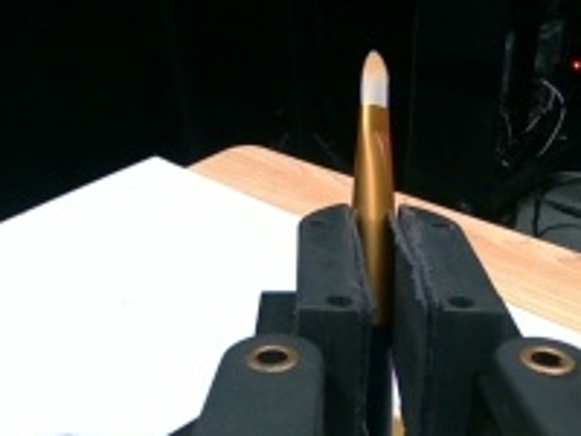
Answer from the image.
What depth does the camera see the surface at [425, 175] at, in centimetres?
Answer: 148.0 centimeters
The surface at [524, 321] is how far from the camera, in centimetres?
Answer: 32.5 centimeters
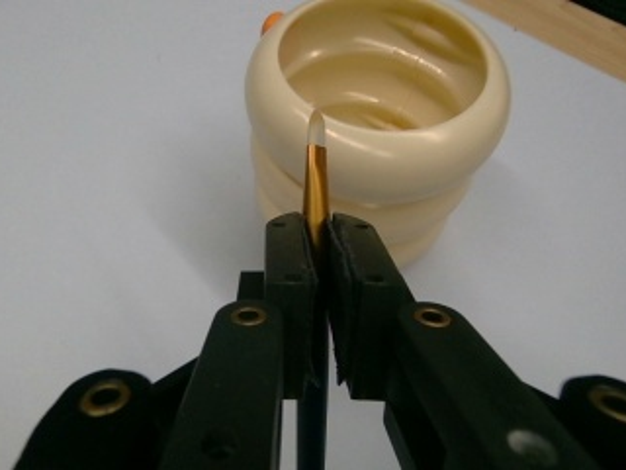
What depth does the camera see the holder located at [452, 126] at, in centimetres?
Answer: 14.7 centimeters
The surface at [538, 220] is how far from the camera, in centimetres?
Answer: 24.7 centimeters
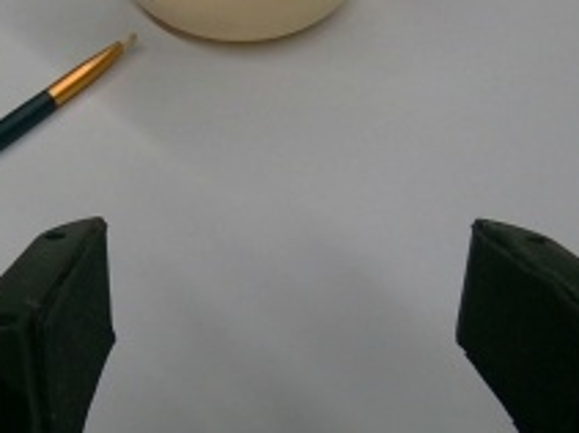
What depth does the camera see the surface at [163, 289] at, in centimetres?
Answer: 18.3 centimeters
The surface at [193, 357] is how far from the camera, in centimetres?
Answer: 17.2 centimeters
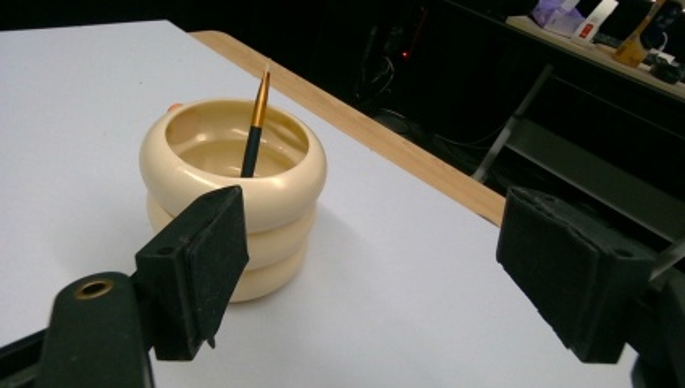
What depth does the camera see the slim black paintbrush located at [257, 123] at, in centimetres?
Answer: 22.1 centimeters
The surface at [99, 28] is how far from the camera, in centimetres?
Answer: 46.4 centimeters
